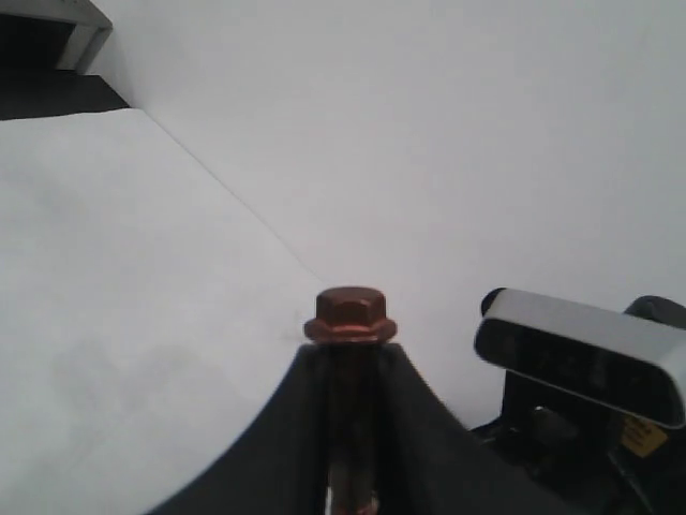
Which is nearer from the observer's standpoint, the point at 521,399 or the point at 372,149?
the point at 521,399

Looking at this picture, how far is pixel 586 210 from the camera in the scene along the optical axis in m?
0.56

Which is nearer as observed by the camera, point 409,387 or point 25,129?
point 409,387

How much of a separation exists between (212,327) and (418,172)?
28.0 cm

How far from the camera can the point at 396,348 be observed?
11.2 cm

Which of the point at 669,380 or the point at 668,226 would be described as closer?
the point at 669,380

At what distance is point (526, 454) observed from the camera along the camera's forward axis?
193 mm

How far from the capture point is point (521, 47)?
537 mm

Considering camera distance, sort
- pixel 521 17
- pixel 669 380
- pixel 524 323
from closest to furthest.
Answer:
pixel 669 380 < pixel 524 323 < pixel 521 17

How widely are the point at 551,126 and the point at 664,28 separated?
12.8cm

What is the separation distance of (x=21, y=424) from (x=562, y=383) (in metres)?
0.31

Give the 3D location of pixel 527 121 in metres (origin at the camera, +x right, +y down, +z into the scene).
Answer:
(0.192, -0.118, 0.554)

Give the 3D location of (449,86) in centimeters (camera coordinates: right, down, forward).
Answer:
(11.2, -15.8, 56.5)

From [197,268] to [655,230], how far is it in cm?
47.0

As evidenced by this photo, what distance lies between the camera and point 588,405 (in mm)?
189

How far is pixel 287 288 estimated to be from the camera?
0.61 metres

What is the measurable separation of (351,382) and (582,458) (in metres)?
0.13

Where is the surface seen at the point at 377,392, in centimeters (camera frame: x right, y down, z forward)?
(0.6, 2.9, 9.8)

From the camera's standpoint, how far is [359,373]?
106 mm

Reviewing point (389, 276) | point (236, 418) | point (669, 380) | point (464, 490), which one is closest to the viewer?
point (464, 490)

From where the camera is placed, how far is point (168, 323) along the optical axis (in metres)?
0.46

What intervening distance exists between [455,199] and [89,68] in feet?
1.57

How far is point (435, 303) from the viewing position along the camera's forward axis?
63.8 centimetres
